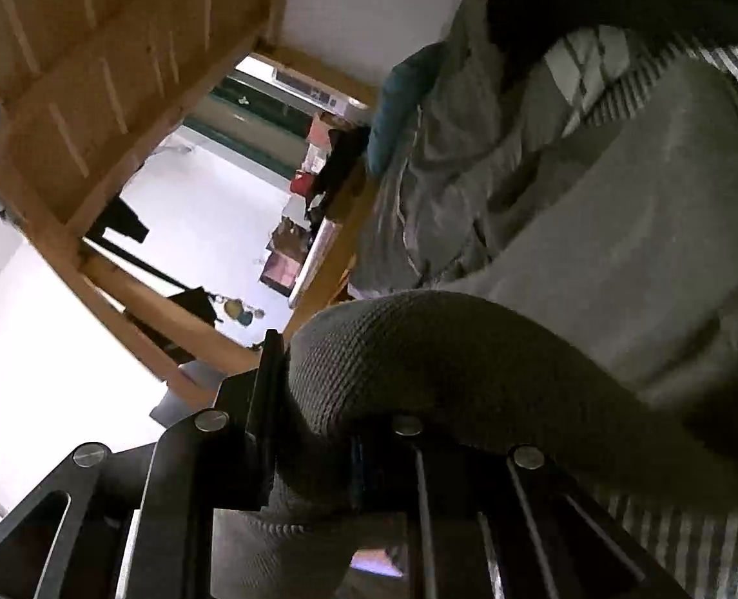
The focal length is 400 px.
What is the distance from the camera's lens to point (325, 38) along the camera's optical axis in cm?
126.2

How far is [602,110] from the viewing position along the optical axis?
392 mm

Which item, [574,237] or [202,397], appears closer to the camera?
[574,237]

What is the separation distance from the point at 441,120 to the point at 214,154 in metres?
2.186

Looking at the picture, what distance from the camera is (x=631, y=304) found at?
0.228 metres

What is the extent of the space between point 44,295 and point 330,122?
2124 millimetres

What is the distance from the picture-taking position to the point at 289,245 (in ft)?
6.532

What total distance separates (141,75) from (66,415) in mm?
2097

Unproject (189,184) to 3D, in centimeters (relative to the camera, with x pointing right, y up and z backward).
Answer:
(-116.7, 74.4, -234.1)

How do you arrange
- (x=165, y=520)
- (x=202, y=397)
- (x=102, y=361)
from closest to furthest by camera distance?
(x=165, y=520)
(x=202, y=397)
(x=102, y=361)

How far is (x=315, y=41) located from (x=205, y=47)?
483mm

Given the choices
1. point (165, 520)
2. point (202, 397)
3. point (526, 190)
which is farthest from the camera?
point (202, 397)

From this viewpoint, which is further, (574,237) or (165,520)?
(574,237)

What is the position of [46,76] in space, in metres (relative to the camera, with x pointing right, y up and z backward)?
(-0.619, 0.427, -0.494)

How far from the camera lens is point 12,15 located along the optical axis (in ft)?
1.059

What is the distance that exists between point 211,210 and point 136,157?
139.9 centimetres

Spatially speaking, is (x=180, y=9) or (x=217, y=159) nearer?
(x=180, y=9)

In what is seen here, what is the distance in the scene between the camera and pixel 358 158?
1.408 m

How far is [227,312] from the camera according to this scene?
111.3 cm

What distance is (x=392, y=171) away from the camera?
101.0cm

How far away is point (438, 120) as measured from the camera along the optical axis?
2.125ft

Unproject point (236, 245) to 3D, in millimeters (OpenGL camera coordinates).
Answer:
(-821, 333, -2365)

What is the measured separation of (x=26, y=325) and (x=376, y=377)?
284.9 centimetres
